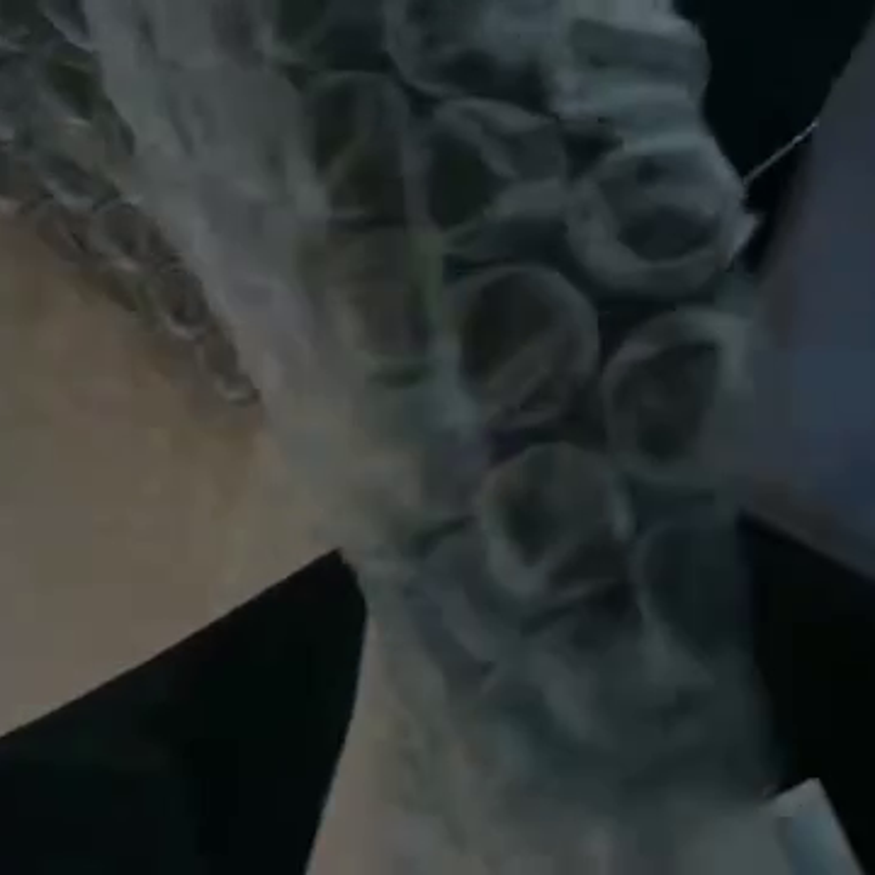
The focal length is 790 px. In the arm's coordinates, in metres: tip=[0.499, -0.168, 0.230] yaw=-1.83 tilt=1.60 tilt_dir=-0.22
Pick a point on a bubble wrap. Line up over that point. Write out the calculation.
Bubble wrap: pixel (552, 487)
Where the gripper would land: left of the picture
Gap right in the picture ≈ -0.017 m, ignoring height (the point only appears right of the landing spot because of the viewpoint)
Gap up in the picture ≈ -0.015 m
Picture right, in the arm's axes = (cos(yaw), sin(yaw)) = (cos(-1.83), sin(-1.83)) = (-0.256, -0.967)
Picture up, in the arm's axes = (-sin(yaw), cos(yaw)) = (0.967, -0.256)
Move = gap right × picture right + gap up × picture up = -0.017 × (-0.256, -0.967) + (-0.015) × (0.967, -0.256) = (-0.010, 0.020) m
Target = tip + move = (0.499, -0.168) + (-0.010, 0.020) = (0.489, -0.148) m
Distance to move = √((-0.010)² + 0.020²) = 0.022 m
Lined up before moving (within 0.02 m)? 0.022 ≥ 0.02, so no
